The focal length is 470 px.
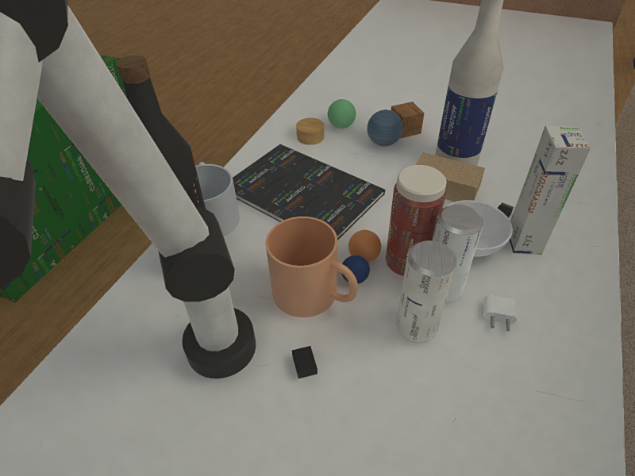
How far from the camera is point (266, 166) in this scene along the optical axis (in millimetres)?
842

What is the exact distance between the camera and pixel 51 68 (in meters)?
0.292

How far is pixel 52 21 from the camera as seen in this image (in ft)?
0.875

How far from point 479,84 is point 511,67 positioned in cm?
49.9

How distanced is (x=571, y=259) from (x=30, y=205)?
0.677 meters

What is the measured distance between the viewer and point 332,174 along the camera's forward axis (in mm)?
824

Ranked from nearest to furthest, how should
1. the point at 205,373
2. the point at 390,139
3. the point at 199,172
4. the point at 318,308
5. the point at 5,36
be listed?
the point at 5,36 → the point at 205,373 → the point at 318,308 → the point at 199,172 → the point at 390,139

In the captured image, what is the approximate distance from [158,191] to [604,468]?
0.512 m

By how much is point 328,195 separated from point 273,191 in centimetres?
9.2

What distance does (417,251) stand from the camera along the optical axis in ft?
1.703

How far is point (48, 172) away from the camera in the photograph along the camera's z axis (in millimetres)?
1521

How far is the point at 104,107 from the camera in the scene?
32.3 centimetres

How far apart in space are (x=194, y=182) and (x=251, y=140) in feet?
1.167

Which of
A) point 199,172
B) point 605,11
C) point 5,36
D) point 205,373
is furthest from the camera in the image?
point 605,11

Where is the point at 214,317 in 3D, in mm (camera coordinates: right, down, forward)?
(-110, 85, 507)

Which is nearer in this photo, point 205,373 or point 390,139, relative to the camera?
point 205,373

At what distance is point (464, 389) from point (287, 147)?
0.531 meters

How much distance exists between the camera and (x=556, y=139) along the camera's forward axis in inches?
22.70

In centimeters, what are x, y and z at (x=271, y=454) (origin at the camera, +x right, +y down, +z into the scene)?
(-4.8, 22.9, 49.9)

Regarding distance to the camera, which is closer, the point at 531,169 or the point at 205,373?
the point at 205,373

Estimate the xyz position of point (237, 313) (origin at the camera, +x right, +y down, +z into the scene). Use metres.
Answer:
(-0.099, 0.094, 0.586)

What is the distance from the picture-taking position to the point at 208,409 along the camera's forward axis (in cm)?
53.5
